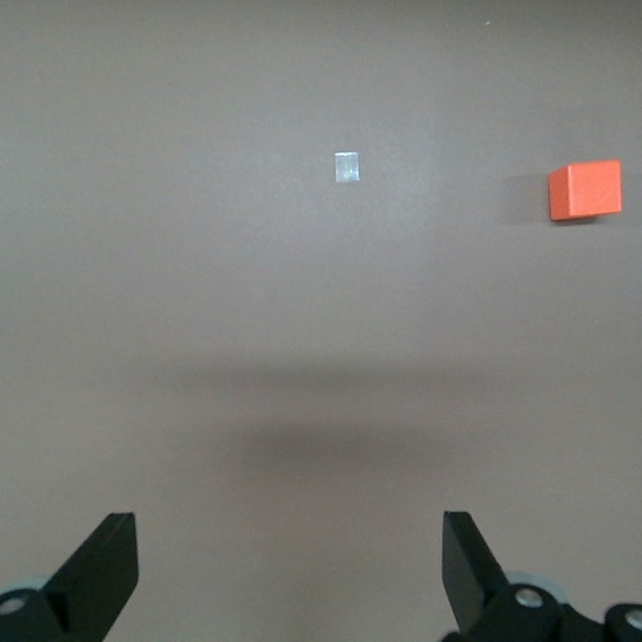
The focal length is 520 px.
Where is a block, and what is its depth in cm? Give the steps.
Location: (585, 190)
Edge pixels: (582, 163), (589, 217)
Size in pixels = sqrt((589 - 582)^2 + (217 - 163)^2) = 54 px
Actual size ≈ 5.1 cm
Depth = focal length * actual size / size in pixels = 520 * 5.1 / 54 = 49.1 cm
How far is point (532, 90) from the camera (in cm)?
52.6
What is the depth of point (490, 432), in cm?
57.0
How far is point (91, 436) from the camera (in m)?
0.587
